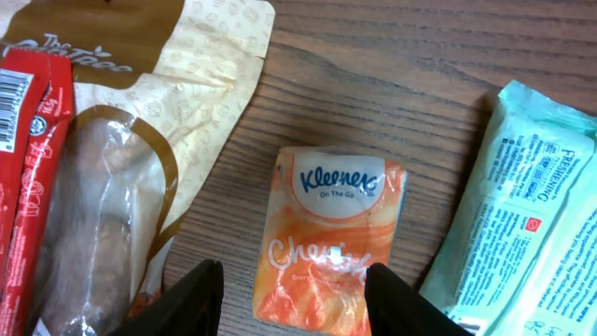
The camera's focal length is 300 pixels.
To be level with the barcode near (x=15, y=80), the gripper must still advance 0.051 m.
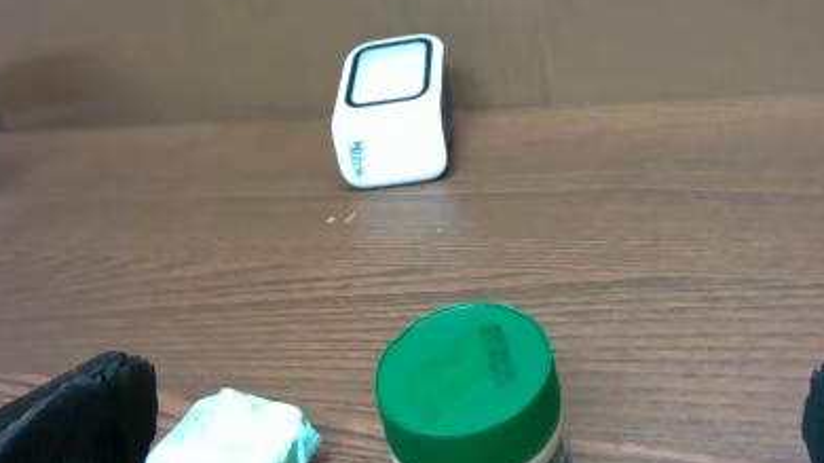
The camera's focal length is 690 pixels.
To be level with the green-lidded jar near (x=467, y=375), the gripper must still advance 0.113 m.
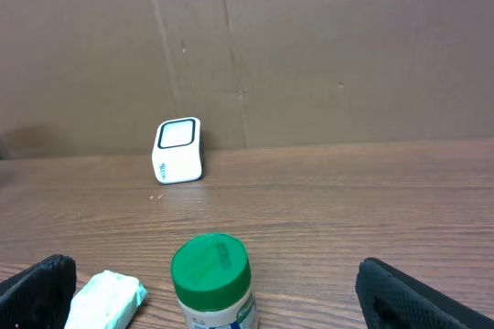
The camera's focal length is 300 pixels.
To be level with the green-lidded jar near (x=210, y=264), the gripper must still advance 0.113 m.
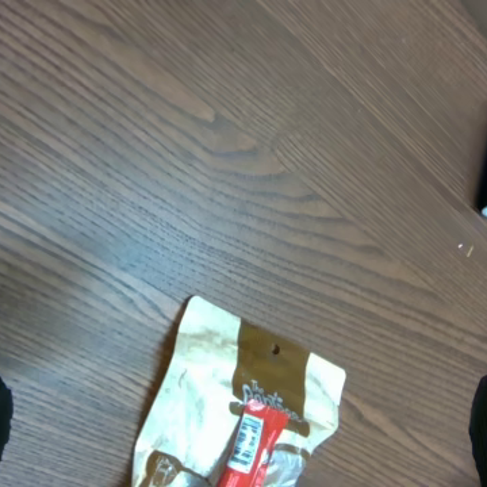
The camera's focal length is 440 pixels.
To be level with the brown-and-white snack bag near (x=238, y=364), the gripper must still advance 0.156 m.
